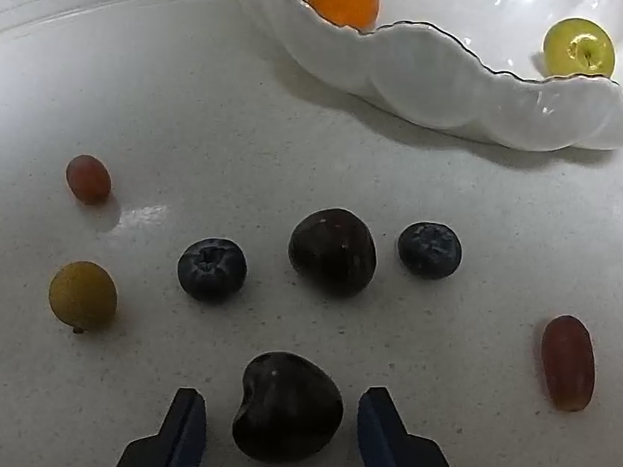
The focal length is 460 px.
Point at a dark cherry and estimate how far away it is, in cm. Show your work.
Position in the image: (286, 418)
Edge pixels: (278, 462), (301, 357)
Apparent size = √((301 - 278)² + (462 - 357)²) = 107 px
Real size ≈ 2.7 cm
Distance from the camera = focal length · real size / apparent size = 460 · 2.7 / 107 = 11.6 cm
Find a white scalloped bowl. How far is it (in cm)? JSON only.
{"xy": [424, 85], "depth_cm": 15.2}
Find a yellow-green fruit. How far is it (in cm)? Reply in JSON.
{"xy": [82, 291], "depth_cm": 13.1}
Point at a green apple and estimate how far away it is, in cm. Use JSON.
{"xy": [578, 48], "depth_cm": 20.3}
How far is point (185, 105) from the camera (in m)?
0.221
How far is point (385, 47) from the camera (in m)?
0.142
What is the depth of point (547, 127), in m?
0.149
